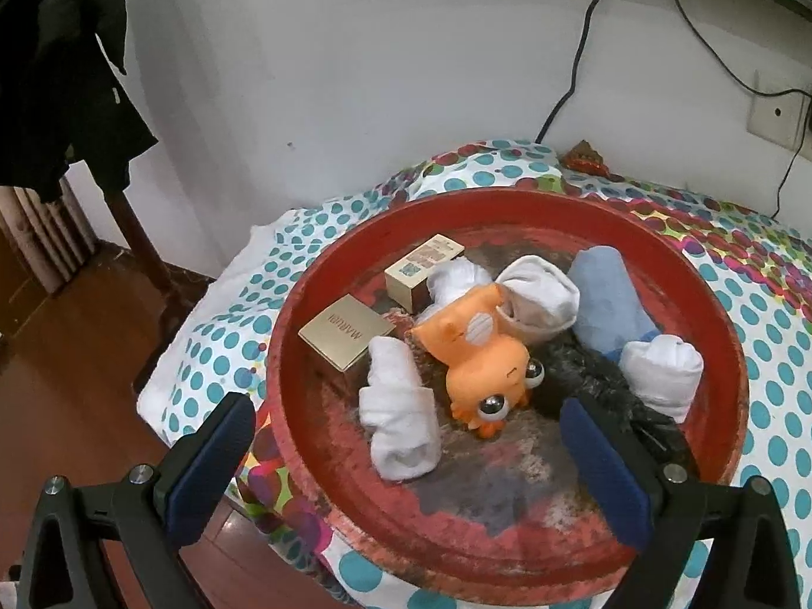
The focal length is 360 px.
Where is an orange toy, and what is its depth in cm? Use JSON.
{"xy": [485, 384], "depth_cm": 18.0}
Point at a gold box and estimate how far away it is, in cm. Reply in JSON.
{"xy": [407, 275], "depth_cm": 26.6}
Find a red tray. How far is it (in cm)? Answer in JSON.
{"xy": [502, 524], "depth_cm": 16.0}
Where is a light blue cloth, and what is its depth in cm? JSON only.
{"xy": [610, 319], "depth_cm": 21.5}
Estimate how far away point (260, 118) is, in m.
0.609
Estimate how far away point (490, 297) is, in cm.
18.7
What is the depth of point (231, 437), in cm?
8.5
